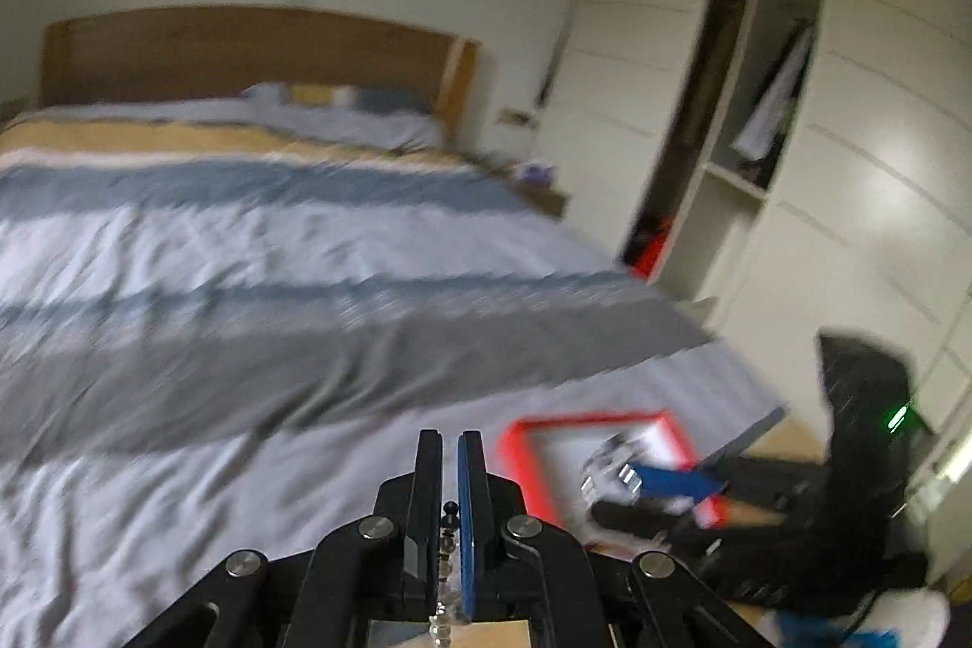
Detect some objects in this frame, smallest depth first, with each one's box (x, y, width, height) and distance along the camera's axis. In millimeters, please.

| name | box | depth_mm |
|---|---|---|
| red-rimmed white tray | [498, 410, 229, 141] | 408 |
| wooden headboard | [41, 6, 437, 130] | 1073 |
| striped pillow | [243, 83, 189, 32] | 1461 |
| red cloth | [633, 220, 38, 59] | 1657 |
| wooden nightstand | [507, 182, 63, 37] | 1871 |

